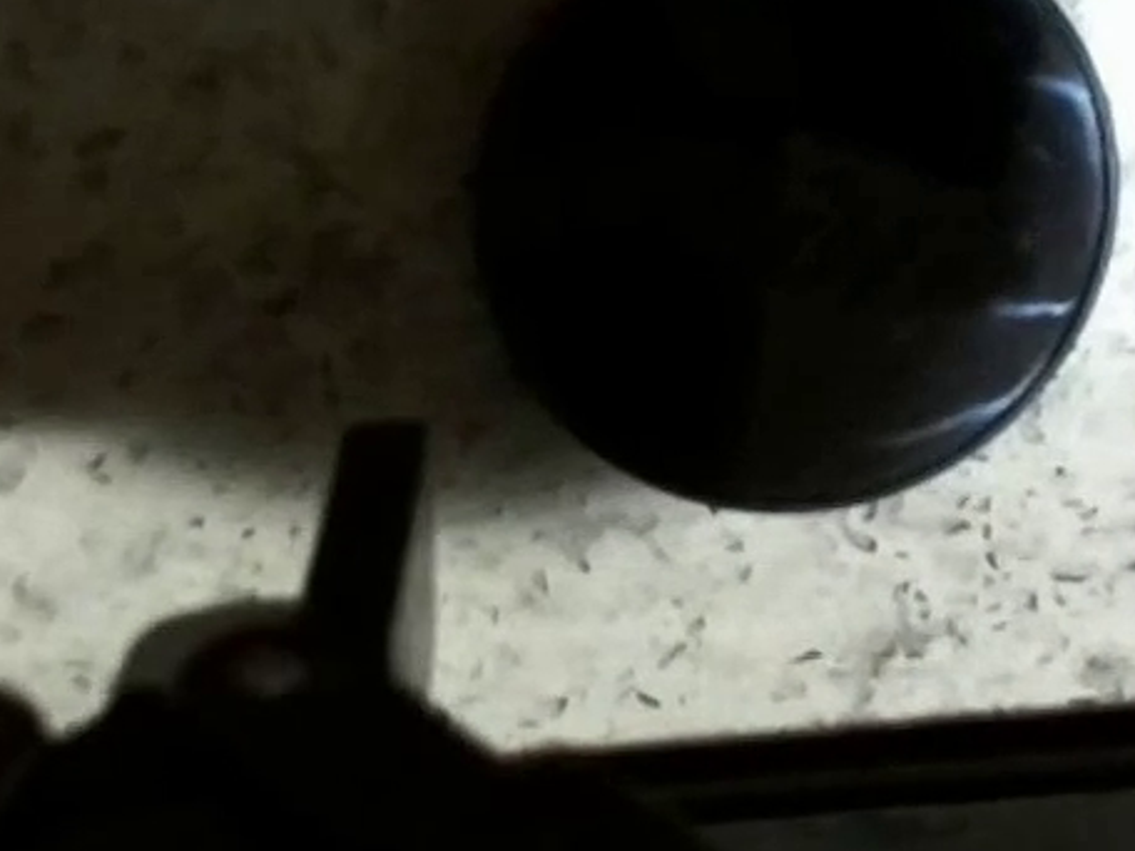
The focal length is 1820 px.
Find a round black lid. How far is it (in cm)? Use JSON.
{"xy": [797, 135], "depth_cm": 21.3}
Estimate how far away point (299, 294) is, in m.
0.224
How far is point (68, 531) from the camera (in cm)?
23.4
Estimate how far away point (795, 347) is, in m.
0.222
